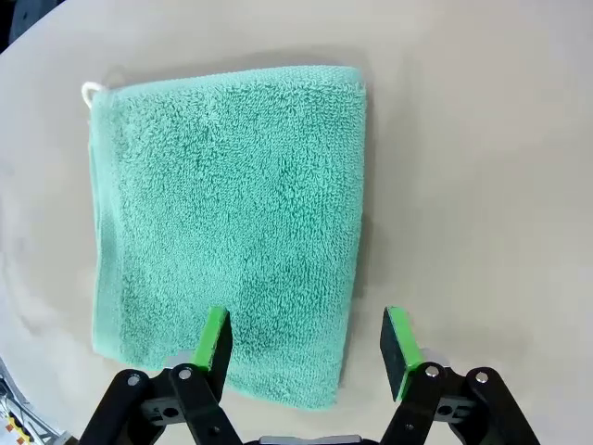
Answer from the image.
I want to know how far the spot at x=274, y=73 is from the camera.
0.132 metres.
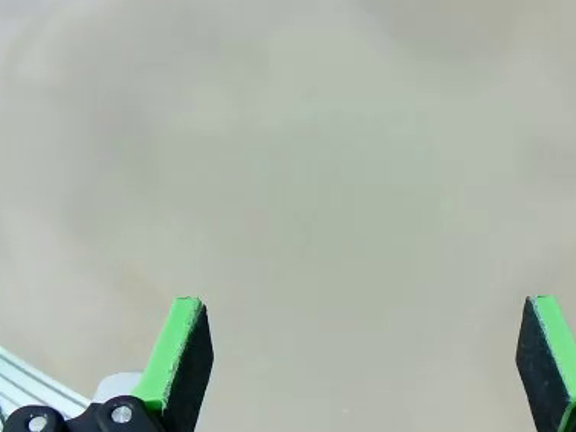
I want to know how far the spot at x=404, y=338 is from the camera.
0.508 metres.
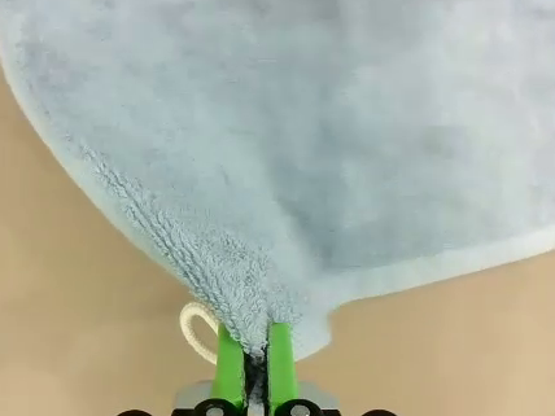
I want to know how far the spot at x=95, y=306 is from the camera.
0.244 metres.
